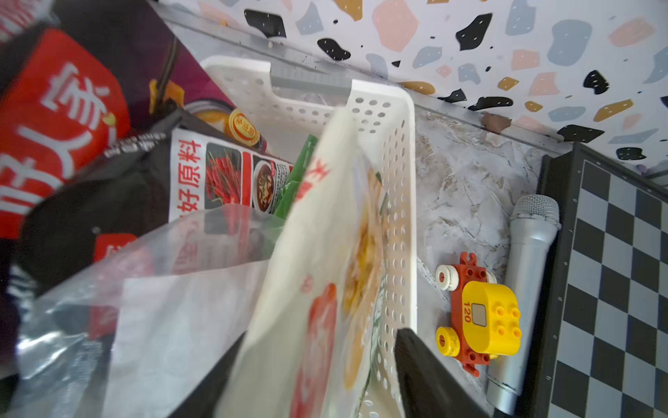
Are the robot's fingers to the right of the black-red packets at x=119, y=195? Yes
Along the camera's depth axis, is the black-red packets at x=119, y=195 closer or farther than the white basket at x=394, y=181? Closer
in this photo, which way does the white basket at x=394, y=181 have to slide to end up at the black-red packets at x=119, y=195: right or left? Left
